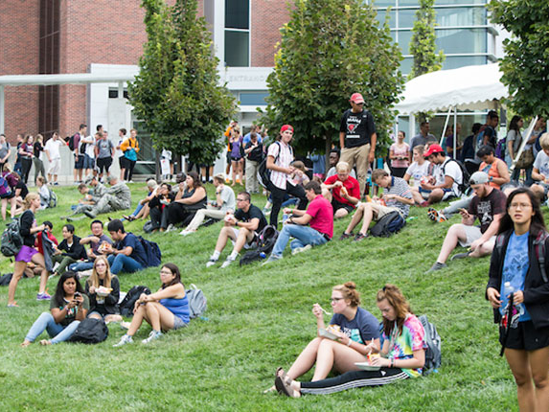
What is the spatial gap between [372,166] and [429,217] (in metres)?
7.41

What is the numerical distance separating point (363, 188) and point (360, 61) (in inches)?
132

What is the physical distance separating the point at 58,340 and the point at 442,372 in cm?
544

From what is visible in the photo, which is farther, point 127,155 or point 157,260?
point 127,155

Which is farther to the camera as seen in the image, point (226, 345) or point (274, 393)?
point (226, 345)

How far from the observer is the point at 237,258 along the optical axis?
1492 cm

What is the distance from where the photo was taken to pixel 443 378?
7181 millimetres

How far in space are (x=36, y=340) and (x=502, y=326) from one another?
7.34 metres

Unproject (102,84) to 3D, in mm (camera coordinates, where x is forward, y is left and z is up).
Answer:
(39144, 8365, 5912)

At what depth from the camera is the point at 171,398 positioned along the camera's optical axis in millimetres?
7580

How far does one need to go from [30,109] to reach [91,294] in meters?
35.1

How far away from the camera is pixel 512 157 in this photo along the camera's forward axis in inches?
683

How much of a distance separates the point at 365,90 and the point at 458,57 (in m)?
27.2

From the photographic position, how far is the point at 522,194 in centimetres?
550

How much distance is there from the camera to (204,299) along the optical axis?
37.1 ft

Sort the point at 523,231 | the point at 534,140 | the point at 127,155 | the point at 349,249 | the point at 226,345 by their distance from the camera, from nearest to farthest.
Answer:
the point at 523,231 < the point at 226,345 < the point at 349,249 < the point at 534,140 < the point at 127,155

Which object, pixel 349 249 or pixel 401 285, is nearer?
pixel 401 285

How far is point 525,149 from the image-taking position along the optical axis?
16062mm

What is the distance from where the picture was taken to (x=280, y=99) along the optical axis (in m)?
18.9

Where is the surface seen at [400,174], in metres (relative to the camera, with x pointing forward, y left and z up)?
(19.75, -3.10, 0.77)

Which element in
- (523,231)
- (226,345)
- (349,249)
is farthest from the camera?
(349,249)

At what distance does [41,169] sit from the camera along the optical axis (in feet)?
94.2

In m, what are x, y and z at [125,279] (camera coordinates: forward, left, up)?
(14.64, 2.73, -1.34)
